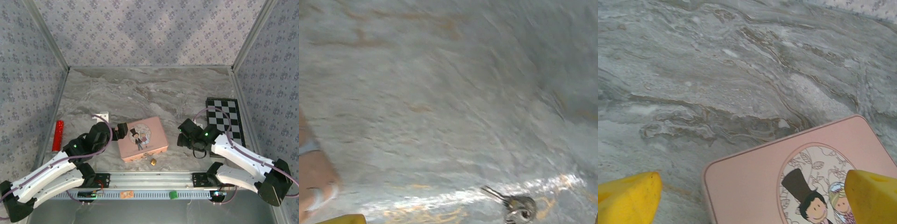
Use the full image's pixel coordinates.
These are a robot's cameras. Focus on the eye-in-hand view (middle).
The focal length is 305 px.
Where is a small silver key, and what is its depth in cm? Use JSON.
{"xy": [515, 208], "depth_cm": 17.5}
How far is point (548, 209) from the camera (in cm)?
17.3
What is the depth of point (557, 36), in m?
0.159
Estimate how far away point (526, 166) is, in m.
0.171
